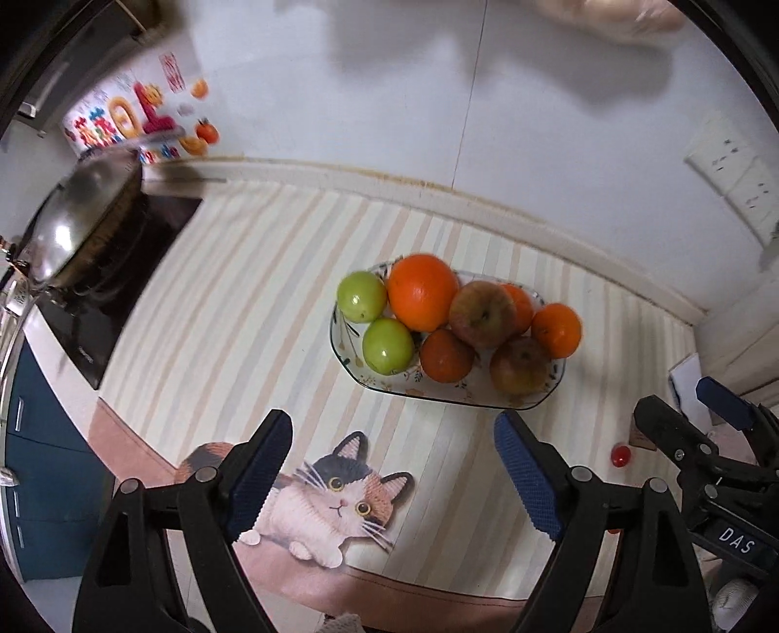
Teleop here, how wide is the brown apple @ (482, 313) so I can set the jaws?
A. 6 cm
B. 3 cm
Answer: A
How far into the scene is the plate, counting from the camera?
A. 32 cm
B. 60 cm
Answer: A
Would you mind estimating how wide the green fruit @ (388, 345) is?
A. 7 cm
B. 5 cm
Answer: B
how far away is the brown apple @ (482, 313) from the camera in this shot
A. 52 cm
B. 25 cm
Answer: B
